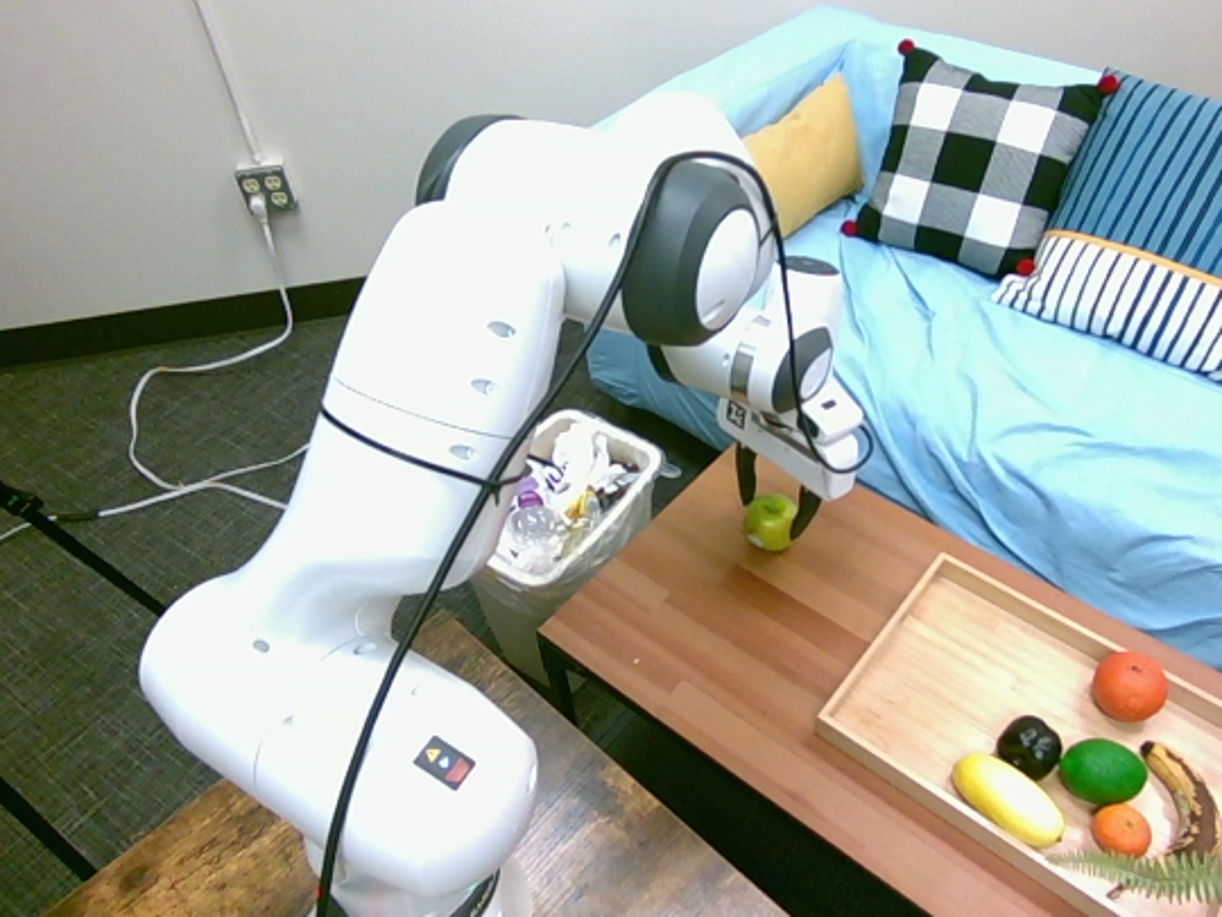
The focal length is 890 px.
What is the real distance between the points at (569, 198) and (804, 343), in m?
0.42
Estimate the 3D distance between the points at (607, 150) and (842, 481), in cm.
58.0
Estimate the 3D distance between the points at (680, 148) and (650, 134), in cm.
2.3
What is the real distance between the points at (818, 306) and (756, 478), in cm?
29.7
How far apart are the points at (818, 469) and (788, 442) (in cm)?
5.1
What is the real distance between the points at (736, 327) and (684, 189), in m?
0.41
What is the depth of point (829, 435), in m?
0.96
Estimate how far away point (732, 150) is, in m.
0.58
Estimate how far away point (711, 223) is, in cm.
47.8
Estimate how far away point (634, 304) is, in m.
0.50
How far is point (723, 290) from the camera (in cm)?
49.8
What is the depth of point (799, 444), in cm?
102.2
